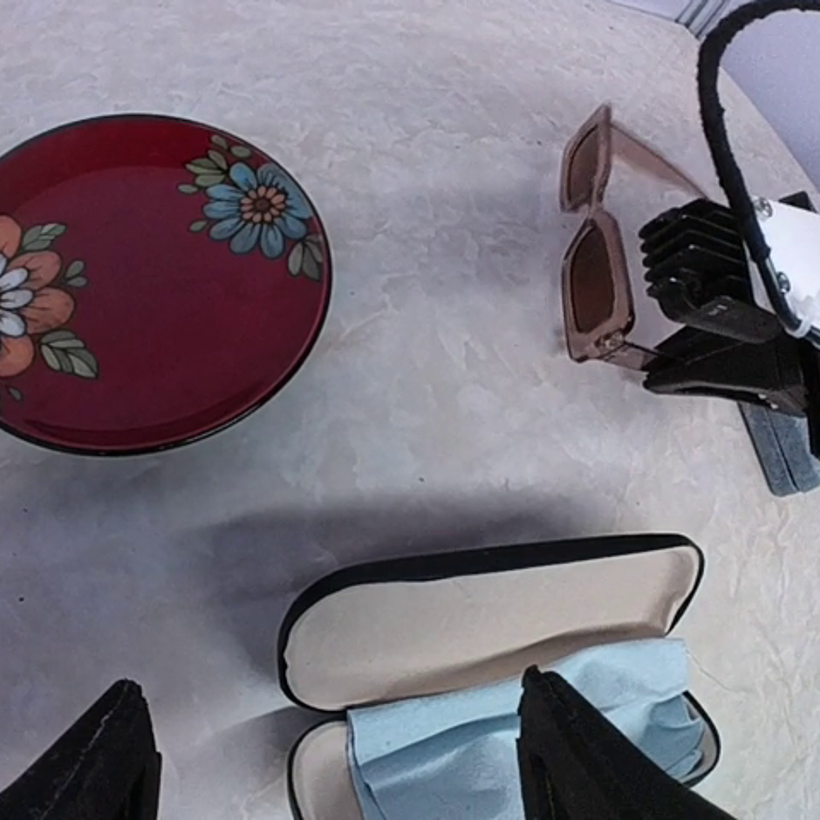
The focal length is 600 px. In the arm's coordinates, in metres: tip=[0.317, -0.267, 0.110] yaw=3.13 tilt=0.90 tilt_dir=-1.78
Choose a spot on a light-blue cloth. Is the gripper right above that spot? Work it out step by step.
Light-blue cloth: pixel (433, 759)
Going straight down, the gripper lands at: (261, 689)
Offset right in the picture ≈ 0.053 m
Offset up in the picture ≈ -0.025 m
Picture right, in the arm's axes = (cos(yaw), sin(yaw)) = (cos(3.13), sin(3.13)) = (-1.000, 0.012)
Picture up, in the arm's axes = (-sin(yaw), cos(yaw)) = (-0.012, -1.000)
Move = offset right × picture right + offset up × picture up = 0.053 × (-1.000, 0.012) + (-0.025) × (-0.012, -1.000) = (-0.053, 0.026) m
Goal = tip + move = (0.317, -0.267) + (-0.053, 0.026) = (0.264, -0.241) m
Length of the move = √((-0.053)² + 0.026²) = 0.059 m
Lined up (within 0.02 m)? 0.059 ≥ 0.02, so no
